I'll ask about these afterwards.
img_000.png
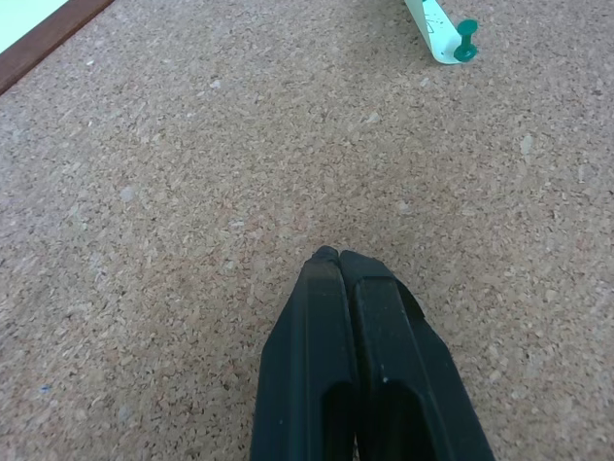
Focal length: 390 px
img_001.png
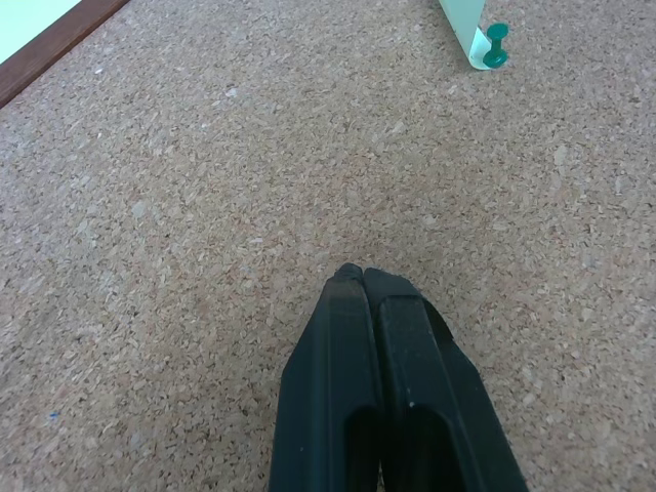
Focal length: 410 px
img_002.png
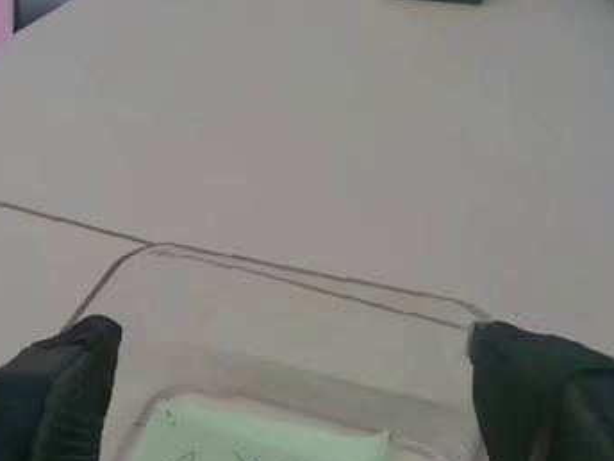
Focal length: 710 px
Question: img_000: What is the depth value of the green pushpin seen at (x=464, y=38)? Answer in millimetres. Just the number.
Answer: 136

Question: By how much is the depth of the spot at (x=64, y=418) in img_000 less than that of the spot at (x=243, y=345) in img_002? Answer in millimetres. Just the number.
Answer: 182

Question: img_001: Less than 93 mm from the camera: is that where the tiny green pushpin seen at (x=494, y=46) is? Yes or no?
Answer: No

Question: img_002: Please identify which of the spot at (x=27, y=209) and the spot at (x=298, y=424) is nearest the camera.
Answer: spot at (x=298, y=424)

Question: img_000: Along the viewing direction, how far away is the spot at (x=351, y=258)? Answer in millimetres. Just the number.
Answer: 96

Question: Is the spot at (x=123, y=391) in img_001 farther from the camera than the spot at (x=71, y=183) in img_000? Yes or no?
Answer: No

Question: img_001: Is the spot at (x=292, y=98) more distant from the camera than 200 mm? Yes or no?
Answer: No

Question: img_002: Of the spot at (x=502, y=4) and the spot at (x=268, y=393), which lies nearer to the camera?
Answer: spot at (x=268, y=393)

